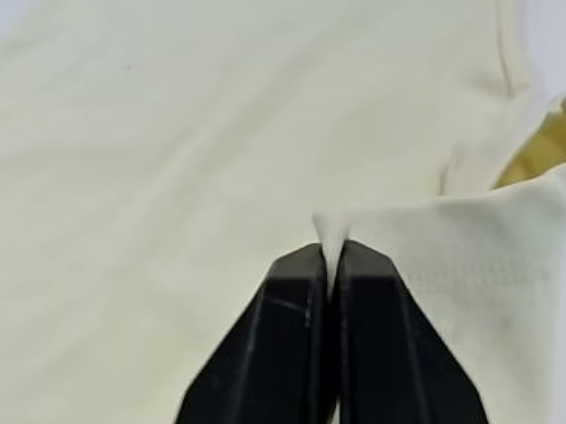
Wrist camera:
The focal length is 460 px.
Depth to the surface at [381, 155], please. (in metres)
Close to 0.184 m.
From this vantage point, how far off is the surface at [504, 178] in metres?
That's 0.137 m.
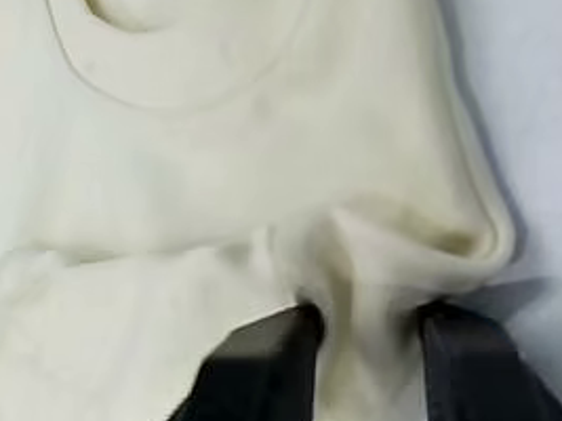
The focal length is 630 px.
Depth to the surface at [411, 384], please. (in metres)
Close to 0.095 m.
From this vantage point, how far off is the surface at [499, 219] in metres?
That's 0.087 m.
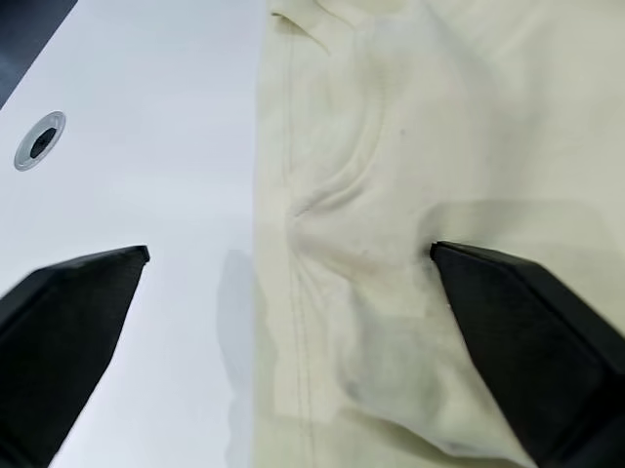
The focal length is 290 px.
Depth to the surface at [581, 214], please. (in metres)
Close to 0.091 m.
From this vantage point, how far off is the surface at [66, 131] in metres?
That's 0.250 m.
